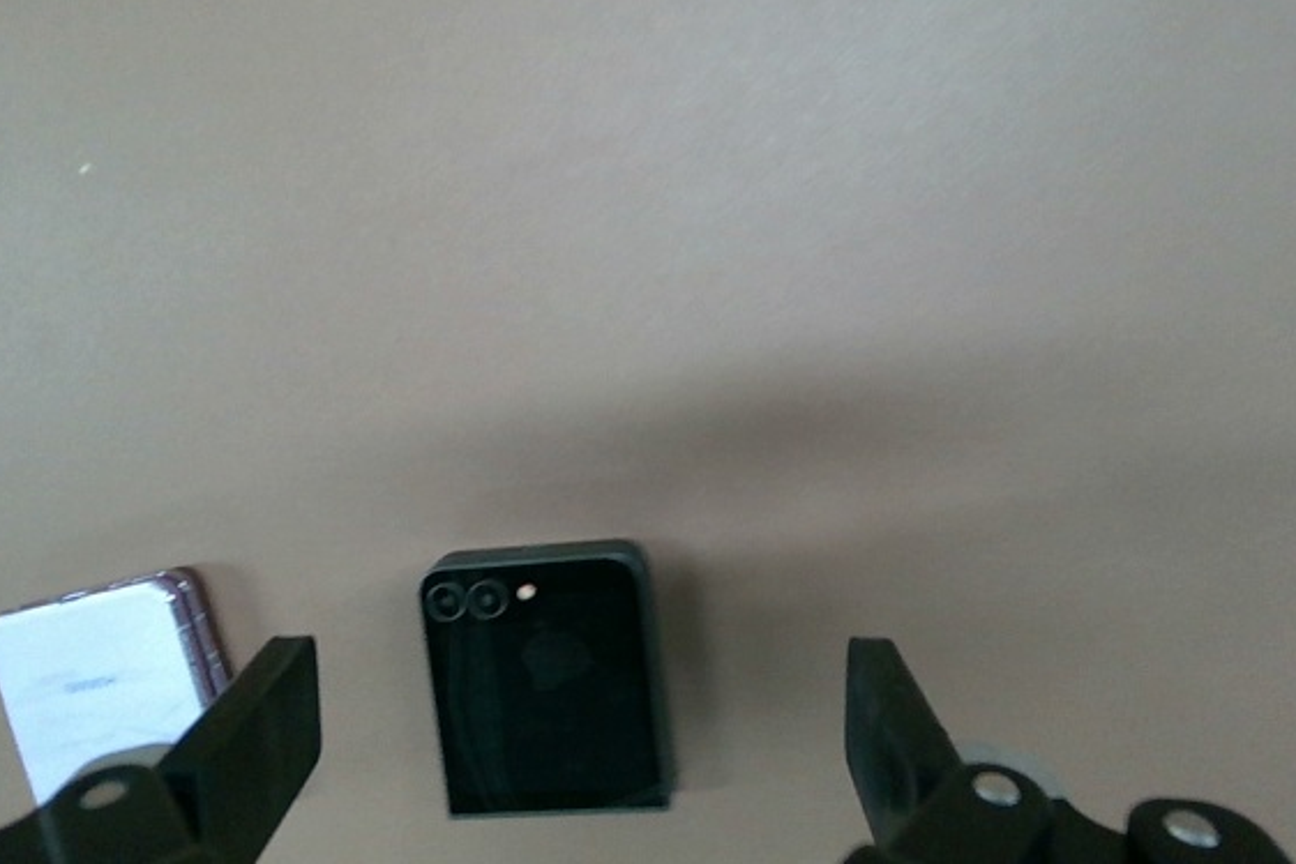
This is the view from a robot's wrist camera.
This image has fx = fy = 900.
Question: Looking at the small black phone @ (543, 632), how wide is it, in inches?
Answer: approximately 2.8 in

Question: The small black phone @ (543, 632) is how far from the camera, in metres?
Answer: approximately 0.272 m

